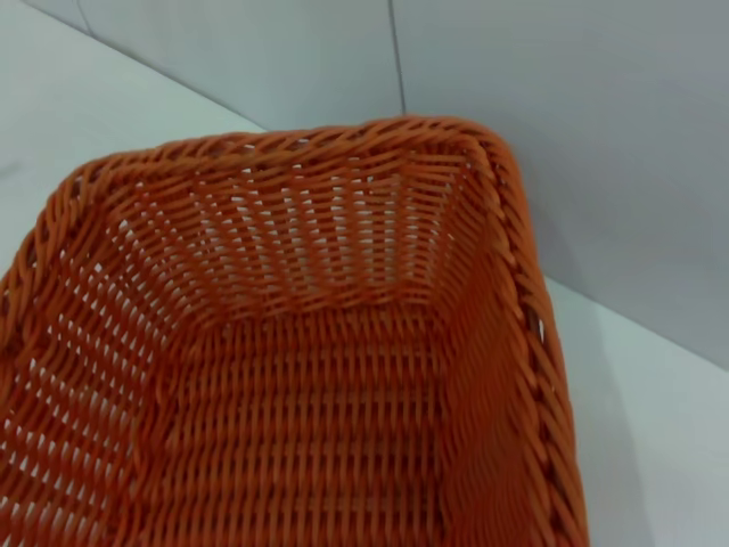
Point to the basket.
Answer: (306,342)
